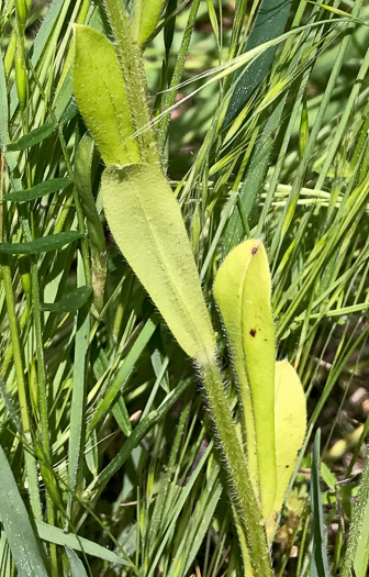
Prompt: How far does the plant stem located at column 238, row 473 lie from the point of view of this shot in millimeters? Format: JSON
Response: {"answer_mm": 150}

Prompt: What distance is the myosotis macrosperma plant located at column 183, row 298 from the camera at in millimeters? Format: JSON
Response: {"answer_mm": 146}

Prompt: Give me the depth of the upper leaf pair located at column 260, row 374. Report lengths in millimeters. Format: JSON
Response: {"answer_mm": 148}

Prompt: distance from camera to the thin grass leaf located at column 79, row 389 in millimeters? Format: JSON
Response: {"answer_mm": 154}

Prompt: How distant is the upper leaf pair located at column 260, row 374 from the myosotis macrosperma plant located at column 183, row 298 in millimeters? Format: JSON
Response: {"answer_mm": 15}

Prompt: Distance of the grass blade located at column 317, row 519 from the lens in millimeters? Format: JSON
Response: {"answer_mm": 141}

